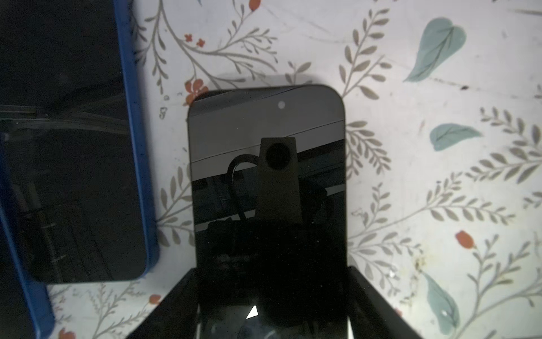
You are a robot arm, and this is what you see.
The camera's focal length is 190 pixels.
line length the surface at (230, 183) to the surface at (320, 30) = 3.2 in
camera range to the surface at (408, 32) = 3.5 in
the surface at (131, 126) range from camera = 3.6 in
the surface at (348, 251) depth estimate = 3.8 in
